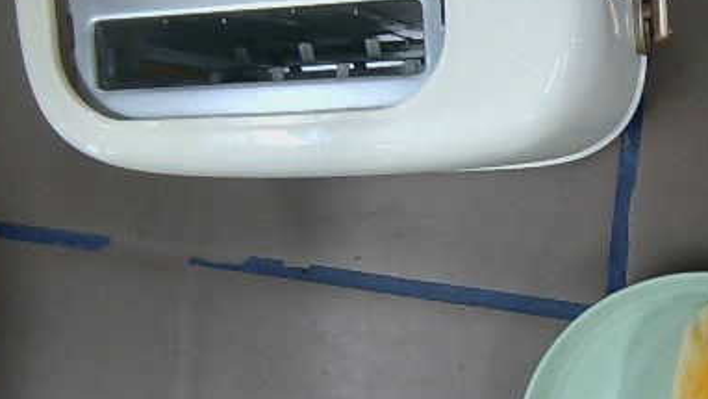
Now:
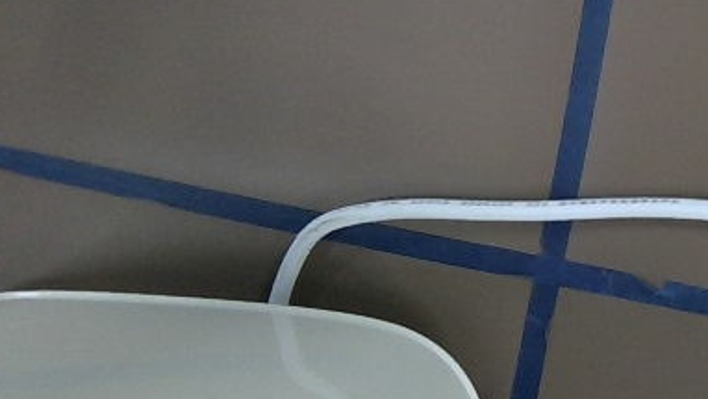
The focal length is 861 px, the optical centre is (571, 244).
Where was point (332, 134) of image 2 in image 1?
out of view
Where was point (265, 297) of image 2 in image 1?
out of view
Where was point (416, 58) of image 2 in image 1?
out of view
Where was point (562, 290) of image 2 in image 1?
out of view
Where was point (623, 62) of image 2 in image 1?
out of view
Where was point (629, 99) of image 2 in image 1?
out of view
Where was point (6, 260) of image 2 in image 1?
out of view
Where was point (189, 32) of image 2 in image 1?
out of view
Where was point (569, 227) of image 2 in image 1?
out of view
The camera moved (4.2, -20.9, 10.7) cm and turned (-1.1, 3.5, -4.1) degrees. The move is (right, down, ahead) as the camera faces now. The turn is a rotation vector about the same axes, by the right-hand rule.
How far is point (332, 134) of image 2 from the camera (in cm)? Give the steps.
Same point in image 1: out of view, so can't triangulate
Depth ≈ 31.5 cm
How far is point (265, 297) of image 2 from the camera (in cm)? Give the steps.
Same point in image 1: out of view, so can't triangulate
Depth ≈ 32.6 cm
